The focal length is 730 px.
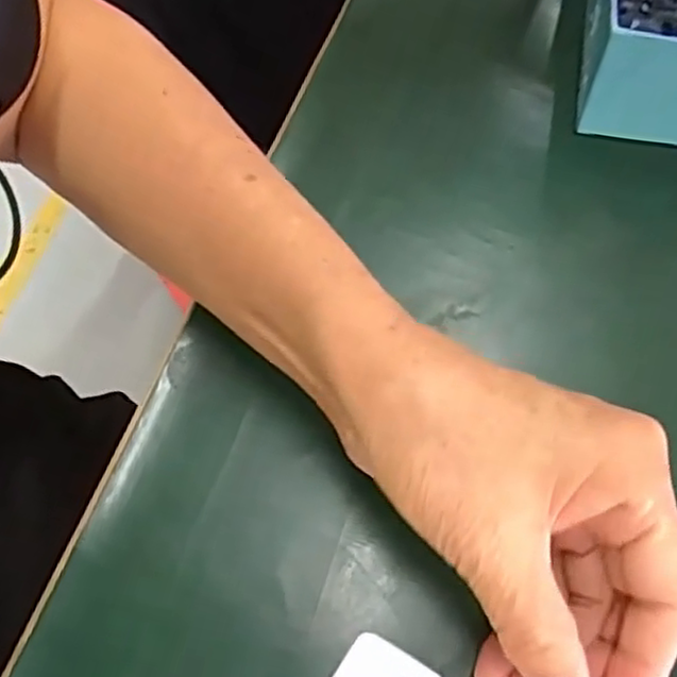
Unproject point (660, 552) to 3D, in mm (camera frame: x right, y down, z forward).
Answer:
(88, 59, 188)

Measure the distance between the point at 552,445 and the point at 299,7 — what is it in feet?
1.32

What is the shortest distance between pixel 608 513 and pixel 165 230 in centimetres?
18.5

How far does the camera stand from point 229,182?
26.0 centimetres

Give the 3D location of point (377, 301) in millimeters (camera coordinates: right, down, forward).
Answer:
(13, -10, 226)

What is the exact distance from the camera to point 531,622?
0.617 ft

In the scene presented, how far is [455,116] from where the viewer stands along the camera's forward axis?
1.533 feet

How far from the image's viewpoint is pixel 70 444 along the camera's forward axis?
1.277 feet

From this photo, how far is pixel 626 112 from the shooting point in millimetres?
330

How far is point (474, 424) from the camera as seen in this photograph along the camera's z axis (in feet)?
0.65

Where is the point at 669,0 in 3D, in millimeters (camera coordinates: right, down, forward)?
(167, -166, 368)

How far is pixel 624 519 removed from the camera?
0.19 metres

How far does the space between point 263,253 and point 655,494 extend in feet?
0.47

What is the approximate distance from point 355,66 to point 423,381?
0.33m

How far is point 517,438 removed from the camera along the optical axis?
19.6 centimetres

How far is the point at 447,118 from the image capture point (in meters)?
0.47
